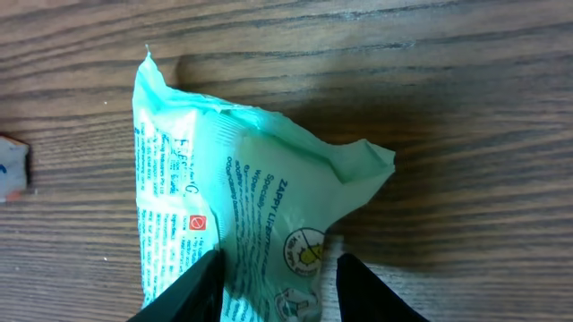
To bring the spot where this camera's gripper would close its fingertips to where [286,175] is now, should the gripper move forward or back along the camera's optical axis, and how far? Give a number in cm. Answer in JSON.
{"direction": "back", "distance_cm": 2.3}

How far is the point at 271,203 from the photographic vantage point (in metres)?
0.073

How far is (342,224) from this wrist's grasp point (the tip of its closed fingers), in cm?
2.6

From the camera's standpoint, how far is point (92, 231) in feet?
0.432

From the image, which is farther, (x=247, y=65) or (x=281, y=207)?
(x=247, y=65)

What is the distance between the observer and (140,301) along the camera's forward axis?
134mm

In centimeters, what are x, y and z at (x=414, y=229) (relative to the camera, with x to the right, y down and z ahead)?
(4.4, 2.3, 9.7)

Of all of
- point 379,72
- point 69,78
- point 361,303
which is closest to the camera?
point 361,303

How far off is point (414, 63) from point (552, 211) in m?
0.061

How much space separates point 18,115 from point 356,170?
149 millimetres

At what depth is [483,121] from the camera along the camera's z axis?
3.36 inches

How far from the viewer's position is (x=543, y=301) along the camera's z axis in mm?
92

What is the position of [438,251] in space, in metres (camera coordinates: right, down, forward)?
(0.052, 0.031, 0.097)

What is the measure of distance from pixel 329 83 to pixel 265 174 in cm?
4.0

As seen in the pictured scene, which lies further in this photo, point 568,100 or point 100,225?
point 100,225

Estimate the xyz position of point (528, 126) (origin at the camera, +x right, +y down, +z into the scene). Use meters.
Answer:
(0.071, -0.010, 0.083)

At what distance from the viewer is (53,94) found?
12.1cm

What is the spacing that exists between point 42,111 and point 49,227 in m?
0.056

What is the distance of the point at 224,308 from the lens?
0.090 meters

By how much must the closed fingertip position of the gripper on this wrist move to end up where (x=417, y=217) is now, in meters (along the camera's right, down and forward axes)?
(0.045, -0.016, 0.001)

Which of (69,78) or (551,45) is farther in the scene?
(69,78)

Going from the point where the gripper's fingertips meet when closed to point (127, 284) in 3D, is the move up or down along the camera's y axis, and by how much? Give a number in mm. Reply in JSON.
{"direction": "down", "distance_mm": 23}

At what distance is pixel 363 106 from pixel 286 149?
34mm

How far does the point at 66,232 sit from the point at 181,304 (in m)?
0.111

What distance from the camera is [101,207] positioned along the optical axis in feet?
0.418

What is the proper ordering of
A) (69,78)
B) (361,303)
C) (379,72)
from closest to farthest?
(361,303) → (379,72) → (69,78)

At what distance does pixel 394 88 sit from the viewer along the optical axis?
3.51 inches
